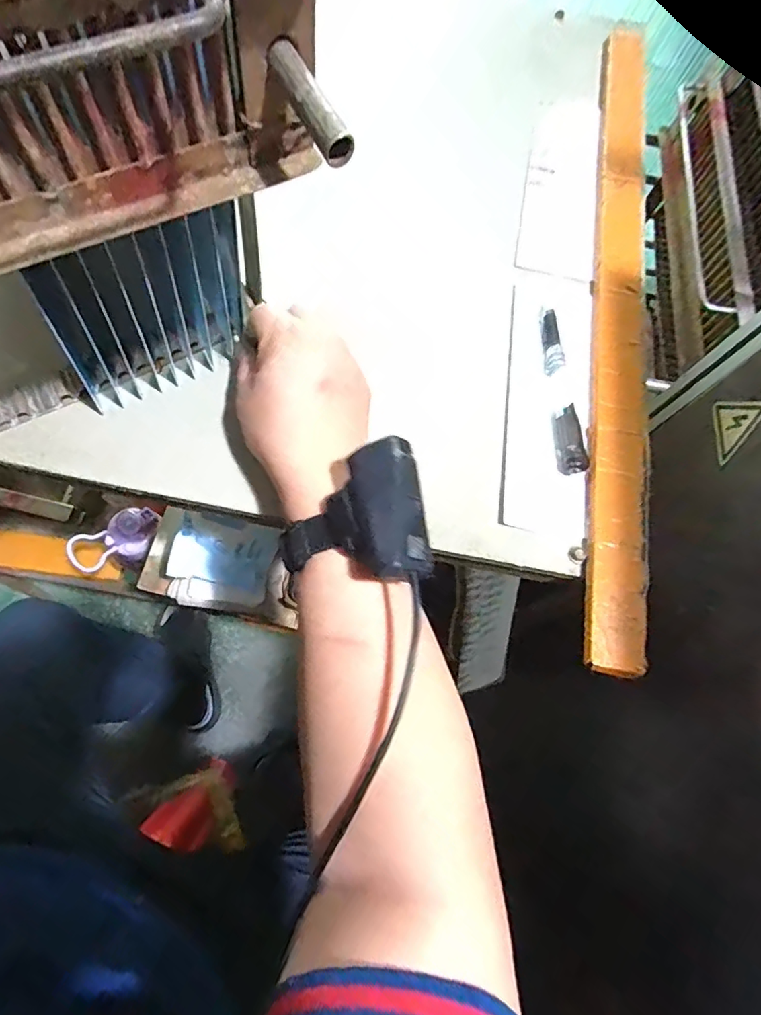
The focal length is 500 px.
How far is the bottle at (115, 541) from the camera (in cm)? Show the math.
Endpoints: (70, 565), (160, 515)
True span ≈ 13.6 cm
Span in the image = √((160 − 70)² + (565 − 515)²) = 103 px
Distance = focal length × true span ÷ span in the image = 500 × 13.6 ÷ 103 = 66.0 cm
